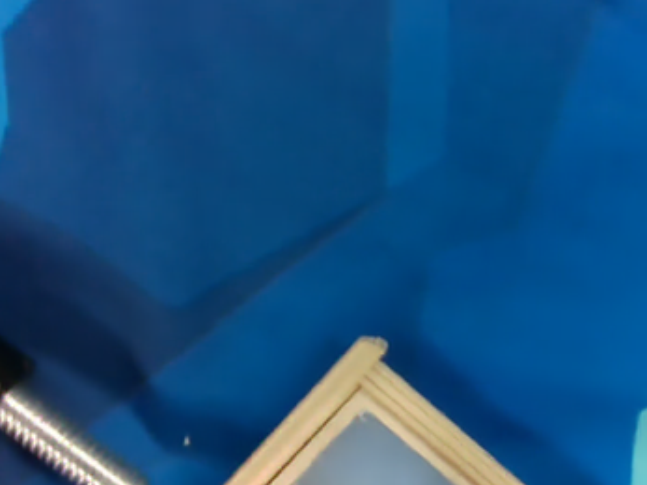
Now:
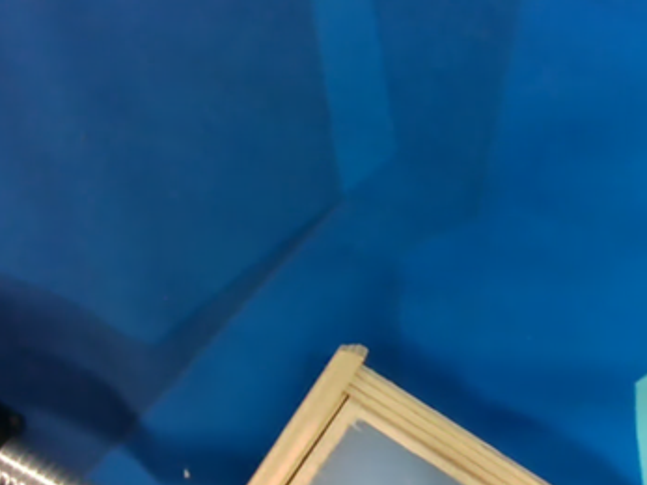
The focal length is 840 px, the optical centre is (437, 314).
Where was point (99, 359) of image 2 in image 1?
[118, 315]
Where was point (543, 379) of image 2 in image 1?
[551, 396]
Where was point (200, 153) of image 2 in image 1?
[252, 129]
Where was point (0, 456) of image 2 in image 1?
[7, 398]
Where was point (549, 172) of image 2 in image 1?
[588, 198]
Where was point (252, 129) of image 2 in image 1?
[307, 113]
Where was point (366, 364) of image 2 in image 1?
[383, 359]
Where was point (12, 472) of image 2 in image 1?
[16, 417]
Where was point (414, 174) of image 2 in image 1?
[458, 180]
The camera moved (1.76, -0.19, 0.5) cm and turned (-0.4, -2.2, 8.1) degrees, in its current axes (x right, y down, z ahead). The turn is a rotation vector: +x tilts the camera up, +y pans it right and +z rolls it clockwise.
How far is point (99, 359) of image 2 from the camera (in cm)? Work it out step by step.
Match in image 1: (118, 315)
Lens distortion: small
With the camera's turn undone = (118, 315) rotated by (0.4, 2.2, -8.1) degrees = (157, 351)
Shift in x = 157 - 99 = 58 px
Pixels from centre = 157 - 437 = -280 px
Depth = (focal length * move right - pixels from centre * move ahead) / shift = (840 * 1.76 - (-280) * 0.5) / 58 = (1478.4 - (-140)) / 58 = 1618.4 / 58 = 27.9 cm
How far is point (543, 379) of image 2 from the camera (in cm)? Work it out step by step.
Match in image 1: (551, 396)
Lens distortion: small
With the camera's turn undone = (551, 396) rotated by (0.4, 2.2, -8.1) degrees = (594, 371)
Shift in x = 594 - 543 = 51 px
Pixels from centre = 594 - 437 = 157 px
Depth = (focal length * move right - pixels from centre * move ahead) / shift = (840 * 1.76 - 157 * 0.5) / 51 = (1478.4 - 78.5) / 51 = 1399.9 / 51 = 27.4 cm
